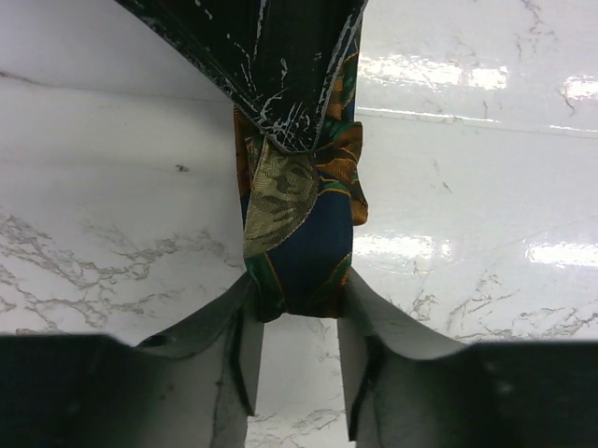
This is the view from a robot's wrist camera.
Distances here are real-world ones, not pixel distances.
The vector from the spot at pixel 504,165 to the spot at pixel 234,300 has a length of 5.0 inches.
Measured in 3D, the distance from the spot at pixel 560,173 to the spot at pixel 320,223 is 4.6 inches.
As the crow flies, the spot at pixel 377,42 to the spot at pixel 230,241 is 3.9 inches.
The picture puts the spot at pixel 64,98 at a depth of 5.4 inches.
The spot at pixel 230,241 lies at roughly 6.1 inches from the camera.
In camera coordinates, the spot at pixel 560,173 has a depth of 6.3 inches.
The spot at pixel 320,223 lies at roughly 4.6 inches from the camera.
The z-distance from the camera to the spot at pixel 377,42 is 5.6 inches.
